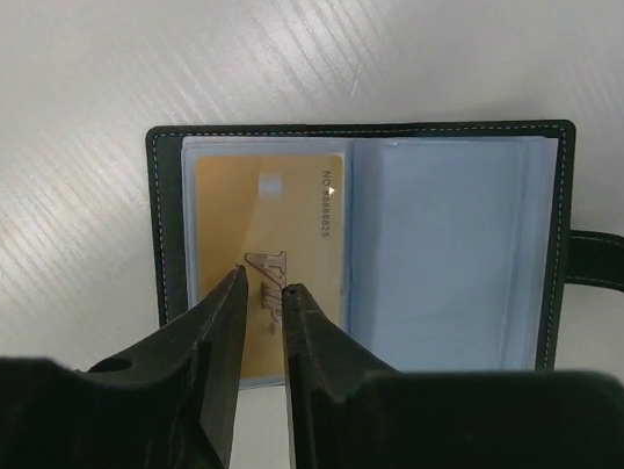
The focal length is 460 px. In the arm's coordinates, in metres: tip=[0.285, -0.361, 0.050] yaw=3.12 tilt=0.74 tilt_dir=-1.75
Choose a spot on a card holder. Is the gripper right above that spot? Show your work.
Card holder: pixel (452, 276)
Spot straight below the gripper: (256, 278)
Offset right in the image ≈ 0.079 m
Offset up in the image ≈ -0.002 m
Image right, in the arm's axes = (cos(yaw), sin(yaw)) = (cos(3.12), sin(3.12)) = (-1.000, 0.022)
Image up, in the arm's axes = (-sin(yaw), cos(yaw)) = (-0.022, -1.000)
Move = offset right · image right + offset up · image up = 0.079 · (-1.000, 0.022) + (-0.002) · (-0.022, -1.000) = (-0.079, 0.004) m
Goal = tip + move = (0.285, -0.361) + (-0.079, 0.004) = (0.206, -0.357) m
Distance to move = √((-0.079)² + 0.004²) = 0.079 m
Lined up (within 0.02 m)? 0.079 ≥ 0.02, so no
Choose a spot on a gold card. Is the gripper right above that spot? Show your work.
Gold card: pixel (269, 210)
Spot straight below the gripper: (256, 278)
Offset right in the image ≈ 0.005 m
Offset up in the image ≈ 0.025 m
Image right, in the arm's axes = (cos(yaw), sin(yaw)) = (cos(3.12), sin(3.12)) = (-1.000, 0.022)
Image up, in the arm's axes = (-sin(yaw), cos(yaw)) = (-0.022, -1.000)
Move = offset right · image right + offset up · image up = 0.005 · (-1.000, 0.022) + 0.025 · (-0.022, -1.000) = (-0.006, -0.025) m
Goal = tip + move = (0.285, -0.361) + (-0.006, -0.025) = (0.279, -0.386) m
Distance to move = √((-0.006)² + (-0.025)²) = 0.026 m
Lined up (within 0.02 m)? 0.026 ≥ 0.02, so no
